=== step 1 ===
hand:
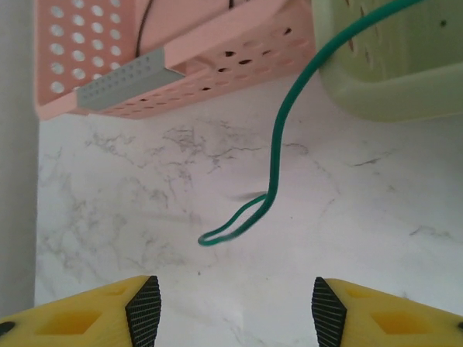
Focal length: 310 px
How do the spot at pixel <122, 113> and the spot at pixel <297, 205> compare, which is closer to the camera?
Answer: spot at pixel <297, 205>
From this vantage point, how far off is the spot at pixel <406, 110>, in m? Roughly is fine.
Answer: 0.07
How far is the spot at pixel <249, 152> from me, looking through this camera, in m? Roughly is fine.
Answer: 0.20
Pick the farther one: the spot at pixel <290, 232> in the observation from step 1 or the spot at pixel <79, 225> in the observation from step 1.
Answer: spot at pixel <79, 225> in the observation from step 1
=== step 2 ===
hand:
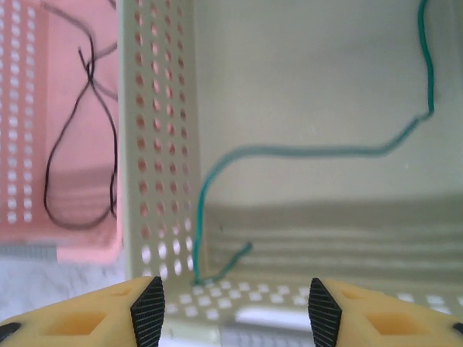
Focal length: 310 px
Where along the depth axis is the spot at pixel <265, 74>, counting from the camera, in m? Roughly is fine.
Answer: 0.24
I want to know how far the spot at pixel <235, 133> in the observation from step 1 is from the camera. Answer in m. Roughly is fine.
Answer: 0.21
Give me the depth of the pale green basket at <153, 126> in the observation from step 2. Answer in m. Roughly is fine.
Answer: 0.22
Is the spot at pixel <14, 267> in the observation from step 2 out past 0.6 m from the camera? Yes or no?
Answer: No
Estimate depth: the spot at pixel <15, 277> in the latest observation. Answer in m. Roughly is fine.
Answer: 0.38
